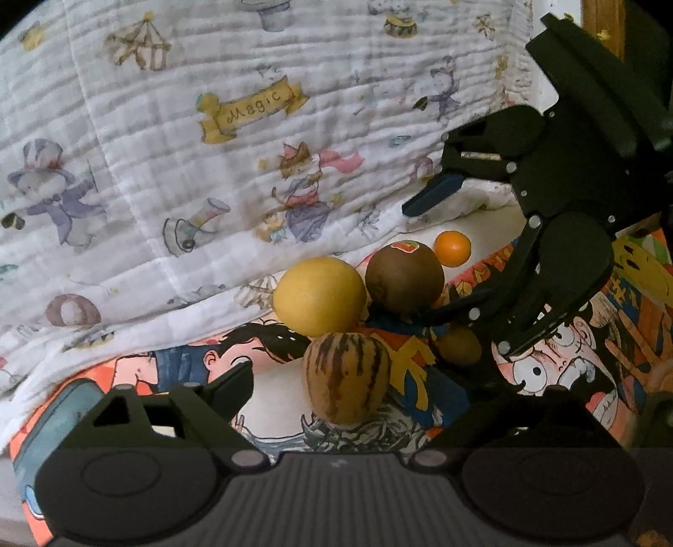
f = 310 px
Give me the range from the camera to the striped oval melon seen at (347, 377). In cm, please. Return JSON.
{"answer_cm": 14.5}
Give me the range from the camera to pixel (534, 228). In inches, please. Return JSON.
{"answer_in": 5.5}
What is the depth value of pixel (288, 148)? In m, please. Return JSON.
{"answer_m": 0.186}
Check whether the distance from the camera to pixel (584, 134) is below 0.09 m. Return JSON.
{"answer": false}
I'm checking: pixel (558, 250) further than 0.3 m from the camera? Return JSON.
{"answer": false}
